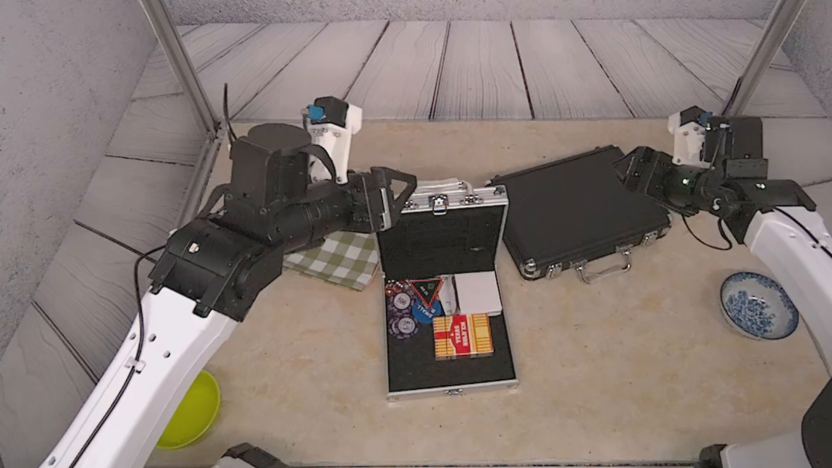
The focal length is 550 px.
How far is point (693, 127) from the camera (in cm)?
77.0
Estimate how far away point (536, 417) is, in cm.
83.7
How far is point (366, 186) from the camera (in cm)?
56.4
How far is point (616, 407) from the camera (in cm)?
84.1
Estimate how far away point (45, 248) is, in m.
0.756
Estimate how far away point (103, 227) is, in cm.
86.5
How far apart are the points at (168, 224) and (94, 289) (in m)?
0.261
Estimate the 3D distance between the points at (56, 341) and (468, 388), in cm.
59.9
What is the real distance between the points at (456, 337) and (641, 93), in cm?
70.0
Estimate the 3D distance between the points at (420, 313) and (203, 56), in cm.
69.6
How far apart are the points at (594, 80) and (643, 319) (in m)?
0.515
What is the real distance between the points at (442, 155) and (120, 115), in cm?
61.2
